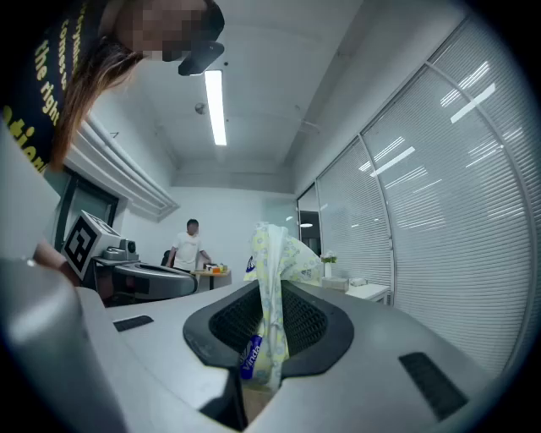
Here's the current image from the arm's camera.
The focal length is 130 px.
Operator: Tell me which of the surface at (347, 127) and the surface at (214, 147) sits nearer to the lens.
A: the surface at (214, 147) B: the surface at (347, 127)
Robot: B
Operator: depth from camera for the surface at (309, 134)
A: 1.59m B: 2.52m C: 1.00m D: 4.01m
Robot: B
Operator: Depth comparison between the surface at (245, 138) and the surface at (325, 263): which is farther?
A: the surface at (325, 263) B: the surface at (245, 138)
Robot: B
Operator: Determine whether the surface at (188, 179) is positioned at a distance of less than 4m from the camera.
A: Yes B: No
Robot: A
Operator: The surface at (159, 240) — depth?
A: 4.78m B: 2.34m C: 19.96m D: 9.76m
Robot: B
